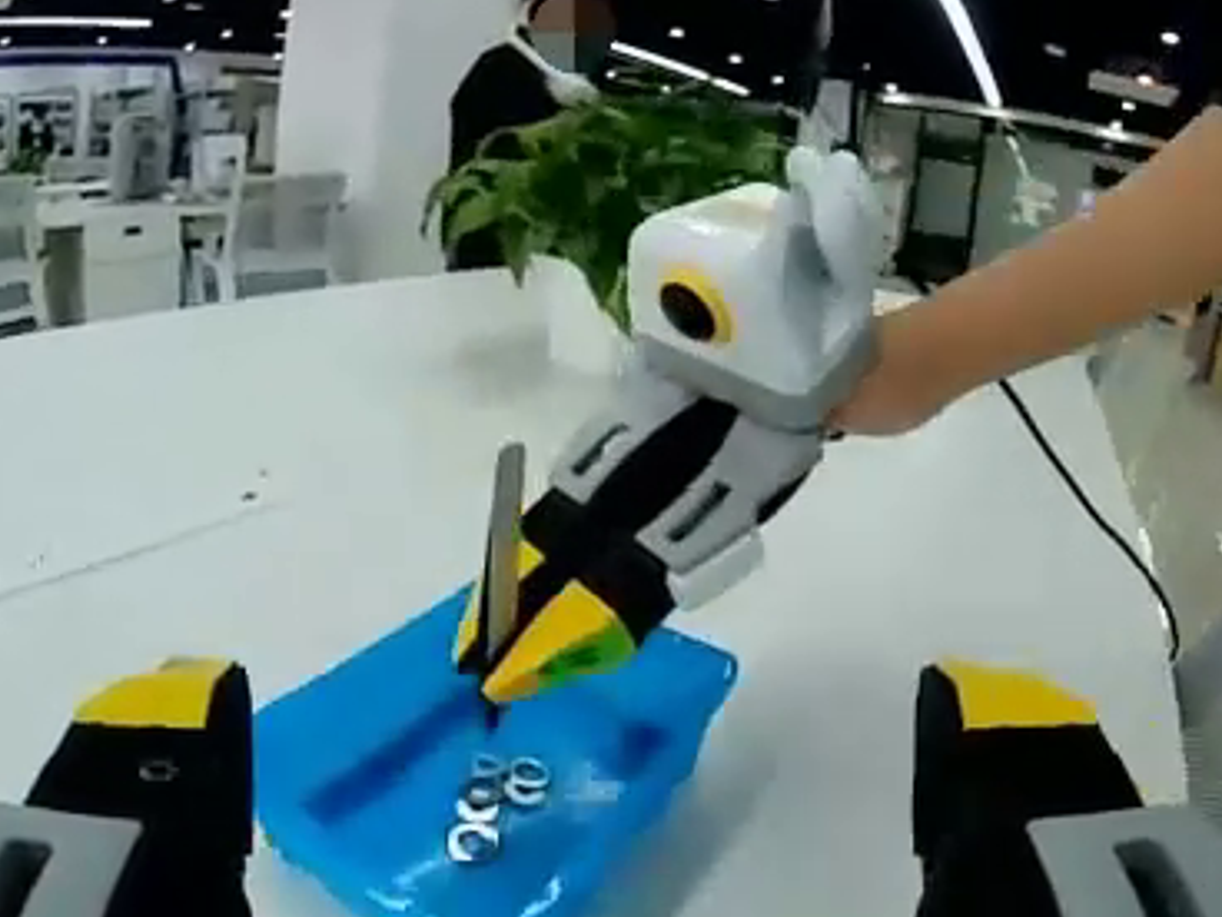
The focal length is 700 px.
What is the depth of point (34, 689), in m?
0.227
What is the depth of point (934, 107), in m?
5.004
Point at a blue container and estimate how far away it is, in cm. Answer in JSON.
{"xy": [360, 752], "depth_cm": 23.7}
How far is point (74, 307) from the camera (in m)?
2.095
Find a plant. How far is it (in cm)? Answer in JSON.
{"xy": [569, 187], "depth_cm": 70.2}
